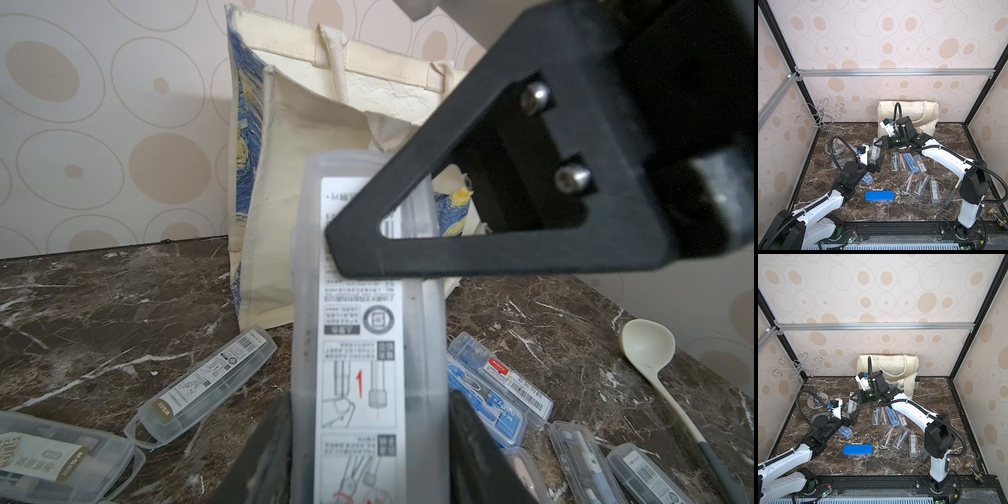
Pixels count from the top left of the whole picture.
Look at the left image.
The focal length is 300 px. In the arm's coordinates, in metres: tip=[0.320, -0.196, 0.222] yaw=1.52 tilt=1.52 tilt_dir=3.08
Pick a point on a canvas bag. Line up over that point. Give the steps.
Canvas bag: pixel (292, 133)
Spot straight below the gripper: (366, 407)
Offset right in the picture ≈ -0.061 m
Offset up in the picture ≈ 0.169 m
Picture right, in the arm's axes = (cos(yaw), sin(yaw)) = (cos(1.52), sin(1.52)) = (0.051, 0.999)
Picture up, in the arm's axes = (-sin(yaw), cos(yaw)) = (-0.999, 0.051)
Move = offset right × picture right + offset up × picture up = -0.061 × (0.051, 0.999) + 0.169 × (-0.999, 0.051) = (-0.172, -0.052) m
New position = tip + move = (0.320, -0.196) + (-0.172, -0.052) = (0.148, -0.248) m
Distance to move = √((-0.172)² + (-0.052)²) = 0.180 m
Lined up already (within 0.02 m)? 0.180 ≥ 0.02, so no
